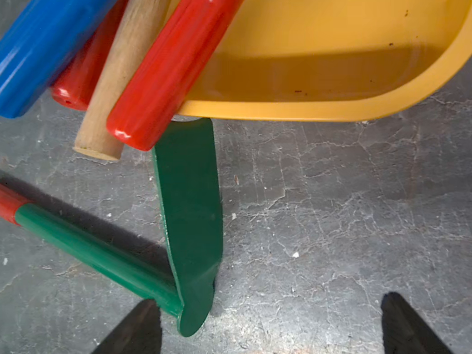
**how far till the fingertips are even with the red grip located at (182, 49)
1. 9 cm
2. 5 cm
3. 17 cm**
1. 9 cm

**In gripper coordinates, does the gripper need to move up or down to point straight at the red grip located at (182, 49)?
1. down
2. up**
2. up

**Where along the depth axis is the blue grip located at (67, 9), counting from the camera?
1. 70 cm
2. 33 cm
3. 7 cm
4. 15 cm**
4. 15 cm

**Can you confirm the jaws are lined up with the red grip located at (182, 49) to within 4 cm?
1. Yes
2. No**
2. No

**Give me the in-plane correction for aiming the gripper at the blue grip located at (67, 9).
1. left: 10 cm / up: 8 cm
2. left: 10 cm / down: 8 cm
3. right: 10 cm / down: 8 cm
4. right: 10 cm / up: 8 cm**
1. left: 10 cm / up: 8 cm

